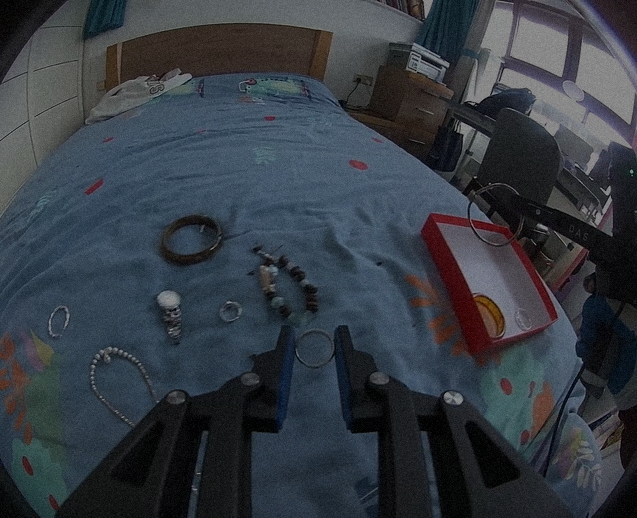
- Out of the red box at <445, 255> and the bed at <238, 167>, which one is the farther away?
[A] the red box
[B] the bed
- B
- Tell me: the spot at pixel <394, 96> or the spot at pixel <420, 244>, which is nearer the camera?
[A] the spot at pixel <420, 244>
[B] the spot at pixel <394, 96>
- A
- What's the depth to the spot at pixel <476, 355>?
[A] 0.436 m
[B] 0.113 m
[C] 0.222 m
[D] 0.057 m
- C
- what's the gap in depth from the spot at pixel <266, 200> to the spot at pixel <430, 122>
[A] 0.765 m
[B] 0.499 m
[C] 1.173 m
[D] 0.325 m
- C
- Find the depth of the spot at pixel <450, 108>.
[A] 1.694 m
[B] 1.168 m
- B
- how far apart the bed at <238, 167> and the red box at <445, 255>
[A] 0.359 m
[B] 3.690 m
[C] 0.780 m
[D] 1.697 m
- A
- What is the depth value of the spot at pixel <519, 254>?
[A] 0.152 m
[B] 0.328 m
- B
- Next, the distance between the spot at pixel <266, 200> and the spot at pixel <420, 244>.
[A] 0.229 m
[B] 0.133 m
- A
